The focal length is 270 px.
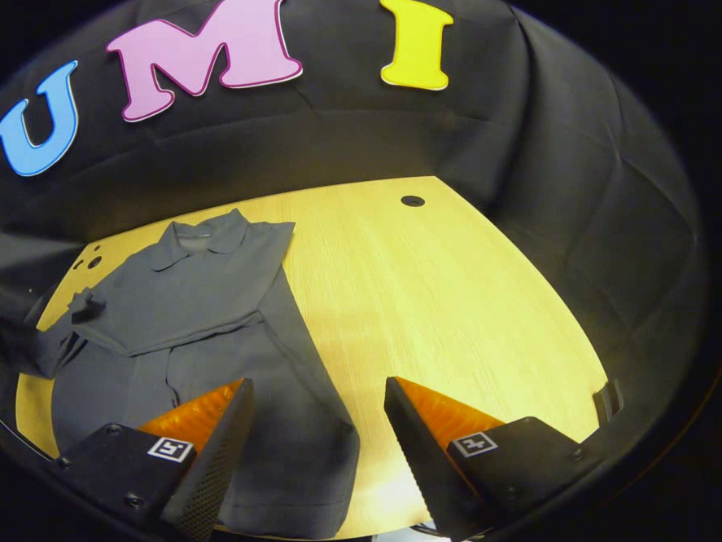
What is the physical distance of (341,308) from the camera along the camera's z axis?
0.353m

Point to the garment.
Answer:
[195,299]

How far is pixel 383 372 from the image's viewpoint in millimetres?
281

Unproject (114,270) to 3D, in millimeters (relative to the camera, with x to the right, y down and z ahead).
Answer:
(-539, -4, 384)

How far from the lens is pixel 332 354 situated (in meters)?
0.297

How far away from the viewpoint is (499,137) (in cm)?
60.0

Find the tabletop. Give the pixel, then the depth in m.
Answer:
[440, 299], 0.365 m

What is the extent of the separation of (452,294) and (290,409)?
0.280 metres

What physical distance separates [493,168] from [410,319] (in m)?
0.632

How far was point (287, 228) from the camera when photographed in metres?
0.447

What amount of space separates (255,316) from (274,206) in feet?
1.169

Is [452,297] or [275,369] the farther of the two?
[452,297]

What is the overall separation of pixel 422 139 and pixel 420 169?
109 millimetres

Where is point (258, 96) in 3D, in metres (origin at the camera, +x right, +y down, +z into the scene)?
(-0.171, -0.375, 0.357)

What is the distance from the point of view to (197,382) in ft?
0.805

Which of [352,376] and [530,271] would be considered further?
[530,271]

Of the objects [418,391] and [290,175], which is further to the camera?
[290,175]

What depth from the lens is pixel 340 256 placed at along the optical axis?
1.436 feet

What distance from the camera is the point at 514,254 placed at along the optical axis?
443mm
